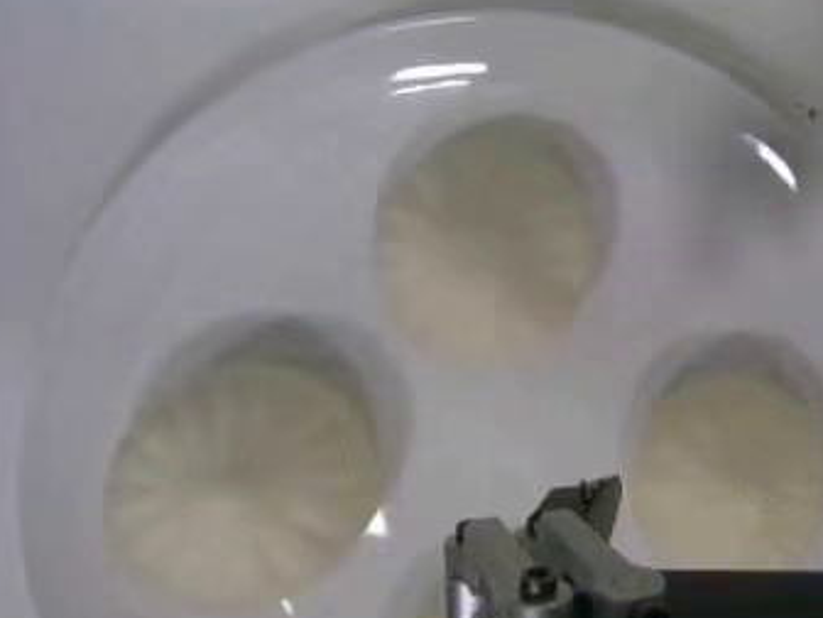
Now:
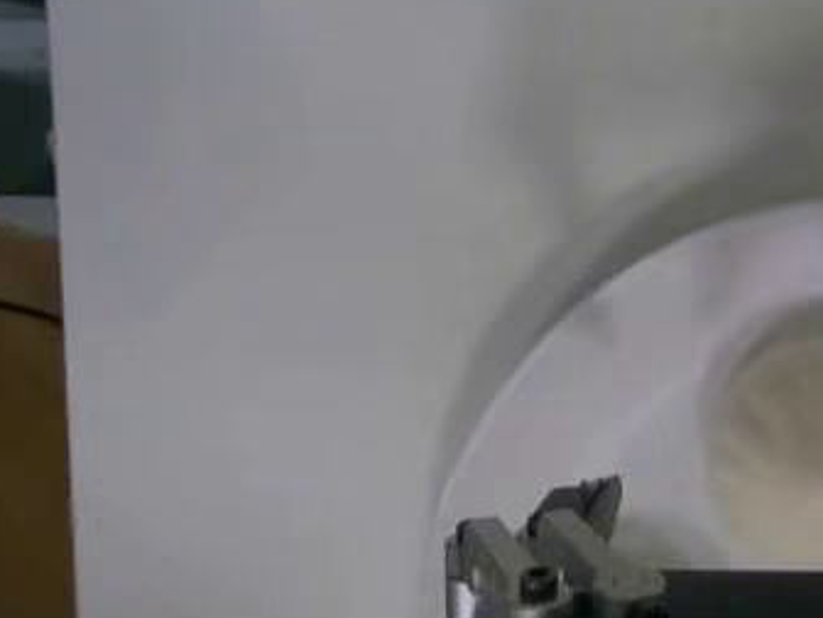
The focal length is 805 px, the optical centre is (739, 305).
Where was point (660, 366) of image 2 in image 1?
[330, 168]
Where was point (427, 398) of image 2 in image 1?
[69, 191]
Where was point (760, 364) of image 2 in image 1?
[435, 177]
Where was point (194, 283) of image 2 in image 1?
out of view
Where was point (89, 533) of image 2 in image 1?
out of view
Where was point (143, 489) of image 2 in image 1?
out of view
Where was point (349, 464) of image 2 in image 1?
out of view
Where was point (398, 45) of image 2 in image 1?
out of view
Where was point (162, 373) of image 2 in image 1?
out of view
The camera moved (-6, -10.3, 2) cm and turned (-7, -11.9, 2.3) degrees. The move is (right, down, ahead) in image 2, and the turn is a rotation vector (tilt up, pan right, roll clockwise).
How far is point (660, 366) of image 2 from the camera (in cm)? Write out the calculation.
In image 1: (330, 168)
Lens distortion: small
Corrected for the turn = (330, 168) rotated by (7, 11.9, -2.3) degrees = (509, 92)
Parallax in y = 92 − 366 = -274 px
Pixels from centre = 92 − 305 = -213 px
Depth = (focal length × move down − pixels from centre × move ahead) ÷ parallax = (805 × (-10.3) − (-213) × 2) ÷ (-274) = (-8291.5 − (-426)) ÷ (-274) = -7865.5 ÷ (-274) = 28.7 cm
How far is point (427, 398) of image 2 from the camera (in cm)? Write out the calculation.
In image 1: (69, 191)
Lens distortion: small
Corrected for the turn = (69, 191) rotated by (7, 11.9, -2.3) degrees = (298, 132)
Parallax in y = 132 − 398 = -266 px
Pixels from centre = 132 − 305 = -173 px
Depth = (focal length × move down − pixels from centre × move ahead) ÷ parallax = (805 × (-10.3) − (-173) × 2) ÷ (-266) = (-8291.5 − (-346)) ÷ (-266) = -7945.5 ÷ (-266) = 29.9 cm
